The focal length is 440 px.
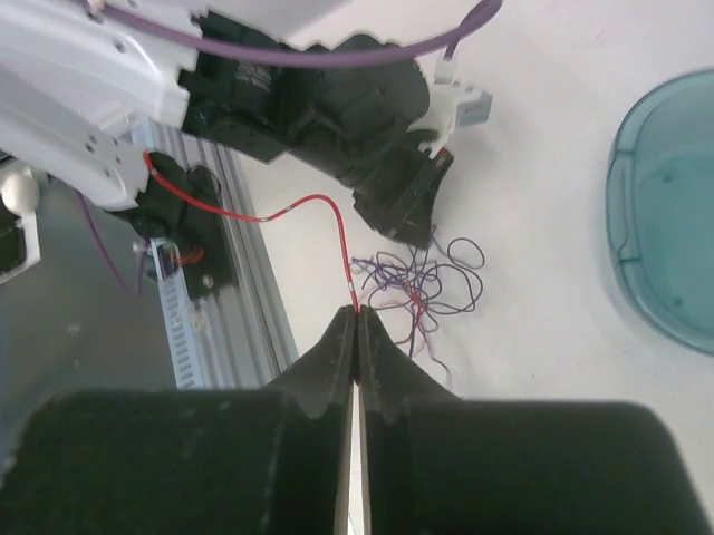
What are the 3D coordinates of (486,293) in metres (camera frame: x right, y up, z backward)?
(0.136, -0.022, -0.461)

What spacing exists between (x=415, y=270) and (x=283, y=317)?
0.168 metres

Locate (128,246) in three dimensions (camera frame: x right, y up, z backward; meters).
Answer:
(-0.341, 0.039, -0.643)

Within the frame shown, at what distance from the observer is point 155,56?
26.1 centimetres

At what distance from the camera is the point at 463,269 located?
47.6 cm

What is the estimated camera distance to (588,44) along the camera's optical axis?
512mm

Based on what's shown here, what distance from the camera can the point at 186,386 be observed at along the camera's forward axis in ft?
1.769

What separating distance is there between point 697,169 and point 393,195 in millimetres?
311

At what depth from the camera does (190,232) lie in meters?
0.545

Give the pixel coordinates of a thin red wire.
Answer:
(343, 237)

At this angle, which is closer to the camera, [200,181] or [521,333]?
[521,333]

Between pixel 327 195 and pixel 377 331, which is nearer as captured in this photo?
pixel 377 331

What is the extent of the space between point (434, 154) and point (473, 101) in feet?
0.175

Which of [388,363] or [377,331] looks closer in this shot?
[388,363]

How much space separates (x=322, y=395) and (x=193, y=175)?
0.605 m

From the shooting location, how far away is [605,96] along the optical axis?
48.6 centimetres

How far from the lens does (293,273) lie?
54.0cm

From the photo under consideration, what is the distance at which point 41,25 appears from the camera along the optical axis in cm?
25.0
